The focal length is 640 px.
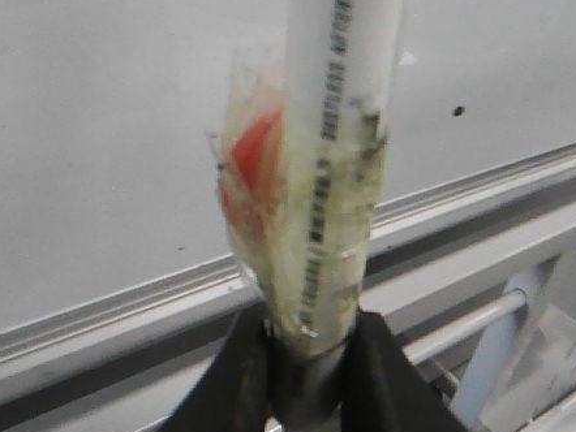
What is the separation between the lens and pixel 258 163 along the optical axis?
0.290ft

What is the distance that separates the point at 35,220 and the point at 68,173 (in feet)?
0.039

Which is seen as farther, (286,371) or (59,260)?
(59,260)

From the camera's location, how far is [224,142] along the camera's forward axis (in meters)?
0.096

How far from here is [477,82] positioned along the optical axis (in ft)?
0.641

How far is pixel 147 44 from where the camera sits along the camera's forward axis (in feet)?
0.398

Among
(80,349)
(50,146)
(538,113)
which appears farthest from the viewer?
(538,113)

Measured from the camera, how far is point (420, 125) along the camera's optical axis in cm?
19.1

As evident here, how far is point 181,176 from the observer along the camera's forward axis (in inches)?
5.78

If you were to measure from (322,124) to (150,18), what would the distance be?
0.192 feet

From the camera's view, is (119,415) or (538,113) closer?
(119,415)

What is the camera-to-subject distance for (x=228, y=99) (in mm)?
97

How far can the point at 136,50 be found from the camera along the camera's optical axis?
12.1 cm

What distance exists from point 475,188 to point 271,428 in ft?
0.416

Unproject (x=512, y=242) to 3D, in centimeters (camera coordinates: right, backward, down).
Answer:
(10.1, -28.7, 1.2)

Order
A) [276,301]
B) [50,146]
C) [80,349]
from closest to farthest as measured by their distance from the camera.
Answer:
[276,301]
[50,146]
[80,349]

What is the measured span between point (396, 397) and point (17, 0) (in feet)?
0.274

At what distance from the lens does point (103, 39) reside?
0.116 meters

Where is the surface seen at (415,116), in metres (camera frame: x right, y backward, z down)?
(0.037, -0.187, -0.029)

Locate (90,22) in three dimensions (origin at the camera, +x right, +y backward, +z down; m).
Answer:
(-0.034, -0.112, -0.034)

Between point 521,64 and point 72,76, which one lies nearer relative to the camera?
point 72,76
